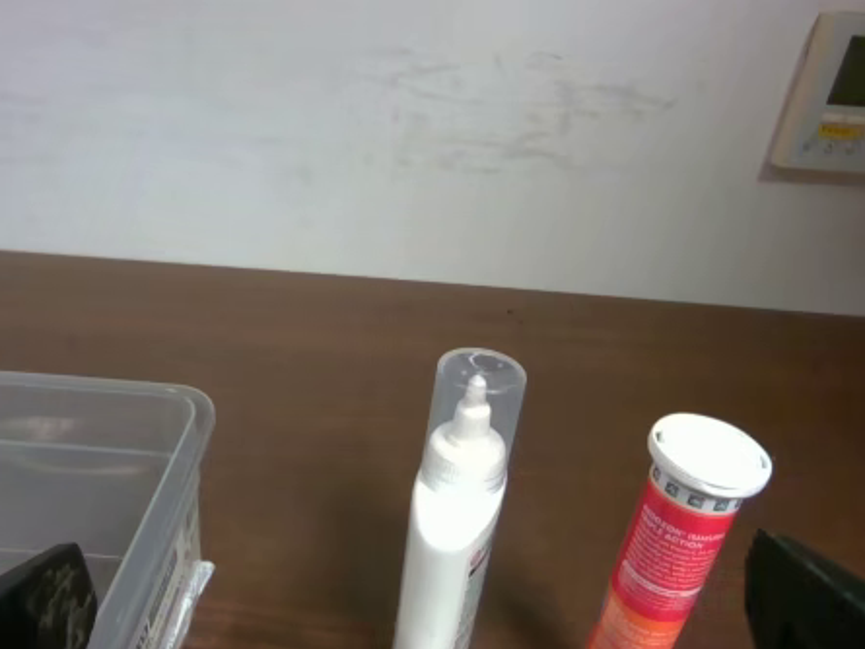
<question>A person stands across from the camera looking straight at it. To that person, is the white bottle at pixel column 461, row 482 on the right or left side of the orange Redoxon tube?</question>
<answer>right</answer>
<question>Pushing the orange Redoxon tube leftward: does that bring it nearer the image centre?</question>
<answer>yes</answer>
